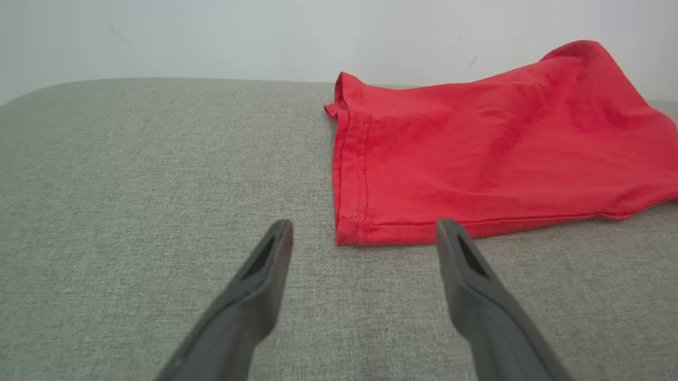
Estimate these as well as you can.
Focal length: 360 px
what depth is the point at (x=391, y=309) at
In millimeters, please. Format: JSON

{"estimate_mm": 172}

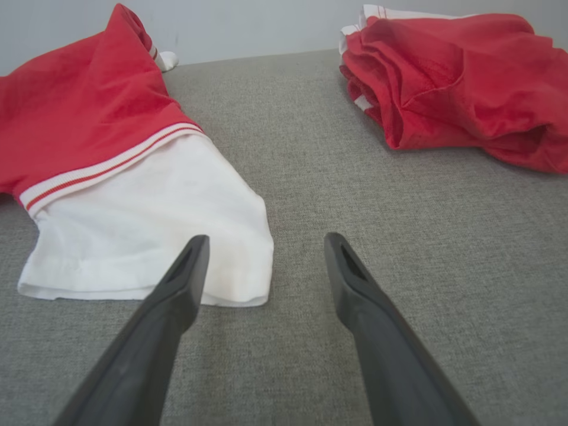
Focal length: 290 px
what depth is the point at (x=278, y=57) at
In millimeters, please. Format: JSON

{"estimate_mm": 342}

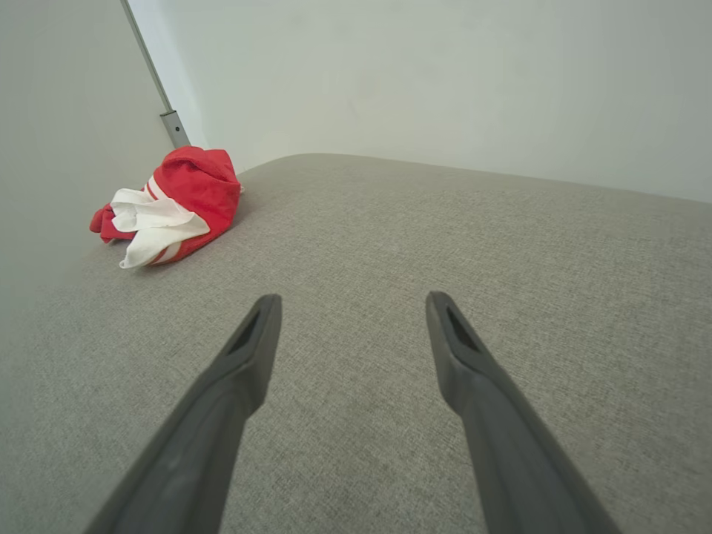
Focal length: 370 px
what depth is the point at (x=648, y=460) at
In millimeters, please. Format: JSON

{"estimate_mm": 117}

